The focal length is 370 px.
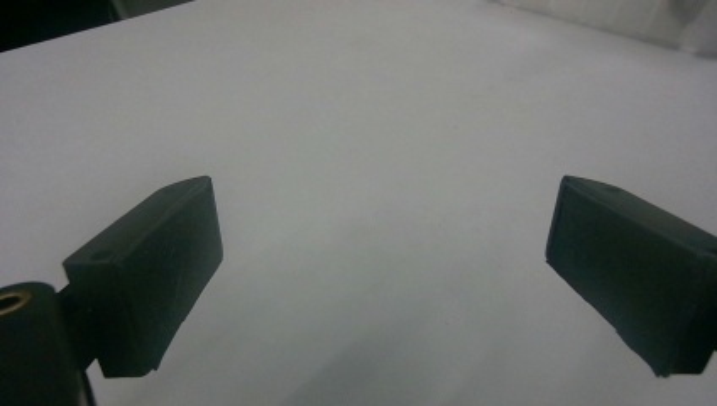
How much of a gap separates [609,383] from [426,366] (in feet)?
0.185

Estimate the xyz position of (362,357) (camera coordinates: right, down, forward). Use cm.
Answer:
(0.1, 5.2, 12.3)

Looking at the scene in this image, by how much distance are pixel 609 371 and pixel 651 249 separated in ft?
0.237

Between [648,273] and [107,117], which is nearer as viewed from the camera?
[648,273]

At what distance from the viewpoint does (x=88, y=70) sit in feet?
0.936

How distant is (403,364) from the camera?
0.396 feet

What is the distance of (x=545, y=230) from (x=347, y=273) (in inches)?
3.41

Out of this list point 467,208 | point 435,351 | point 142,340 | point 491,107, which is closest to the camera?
point 142,340

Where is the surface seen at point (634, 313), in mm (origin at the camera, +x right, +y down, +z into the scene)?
(54, 21, 71)

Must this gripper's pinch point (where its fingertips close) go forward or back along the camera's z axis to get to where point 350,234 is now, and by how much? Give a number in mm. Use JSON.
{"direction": "forward", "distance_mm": 49}

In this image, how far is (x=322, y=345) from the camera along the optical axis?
126mm

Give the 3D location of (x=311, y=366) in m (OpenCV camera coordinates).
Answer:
(-0.016, 0.054, 0.121)

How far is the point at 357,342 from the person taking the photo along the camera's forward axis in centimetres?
12.6

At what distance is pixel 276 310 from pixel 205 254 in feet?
0.180

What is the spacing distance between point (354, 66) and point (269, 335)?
207 mm

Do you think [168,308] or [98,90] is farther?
[98,90]

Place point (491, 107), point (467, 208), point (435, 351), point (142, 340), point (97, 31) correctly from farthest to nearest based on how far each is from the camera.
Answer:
point (97, 31) → point (491, 107) → point (467, 208) → point (435, 351) → point (142, 340)

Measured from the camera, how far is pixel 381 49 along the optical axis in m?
0.290

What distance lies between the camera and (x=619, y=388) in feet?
0.370

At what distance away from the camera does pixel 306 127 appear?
0.218m

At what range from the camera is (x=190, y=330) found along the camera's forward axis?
132 millimetres

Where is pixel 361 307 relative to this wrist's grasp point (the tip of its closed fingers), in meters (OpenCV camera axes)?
(-0.009, 0.036, 0.024)

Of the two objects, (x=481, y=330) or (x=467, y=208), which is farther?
(x=467, y=208)

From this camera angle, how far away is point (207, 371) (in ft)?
0.399

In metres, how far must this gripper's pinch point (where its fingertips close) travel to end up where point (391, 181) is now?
0.072

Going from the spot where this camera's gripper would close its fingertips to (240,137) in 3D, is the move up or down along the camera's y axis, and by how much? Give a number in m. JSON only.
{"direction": "up", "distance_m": 0.040}

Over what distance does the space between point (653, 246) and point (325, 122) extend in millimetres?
180
